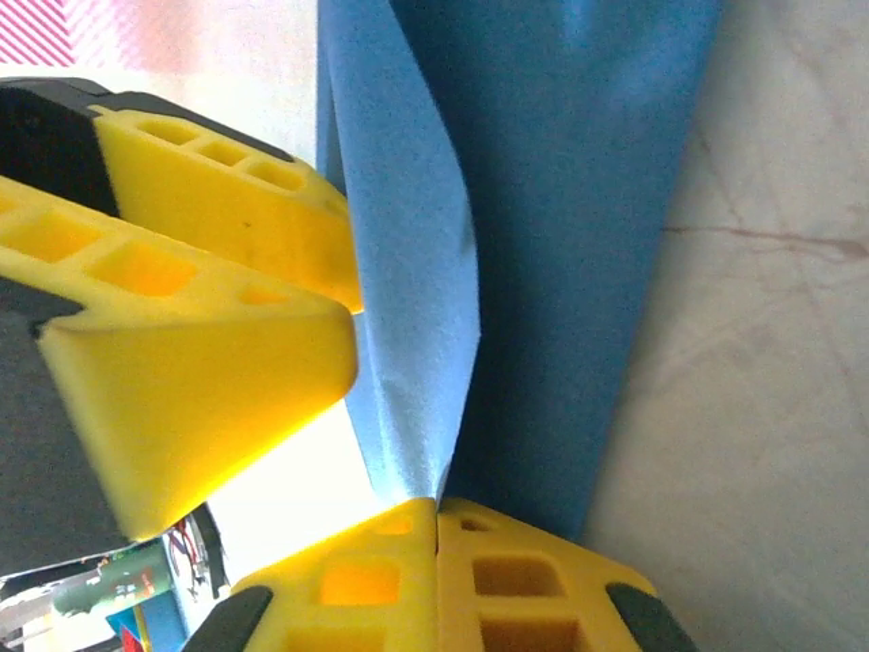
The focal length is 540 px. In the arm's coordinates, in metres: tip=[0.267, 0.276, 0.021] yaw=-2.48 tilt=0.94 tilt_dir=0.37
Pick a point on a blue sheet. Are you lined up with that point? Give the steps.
Blue sheet: at (503, 139)
Spot straight below the gripper: (478, 510)
Error right in the image ~ 0.009 m
Error up in the image ~ 0.063 m
Image right, in the arm's axes = (cos(yaw), sin(yaw)) = (cos(-2.48), sin(-2.48)) = (-0.789, -0.614)
Image up, in the arm's axes = (-sin(yaw), cos(yaw)) = (0.614, -0.789)
Move = error right * image right + error up * image up = 0.009 * (-0.789, -0.614) + 0.063 * (0.614, -0.789) = (0.032, -0.055) m
Target = tip + move = (0.267, 0.276) + (0.032, -0.055) = (0.299, 0.221) m
Distance to move = sqrt(0.032**2 + (-0.055)**2) = 0.064 m
Lined up (within 0.02 m)? 0.064 >= 0.02, so no
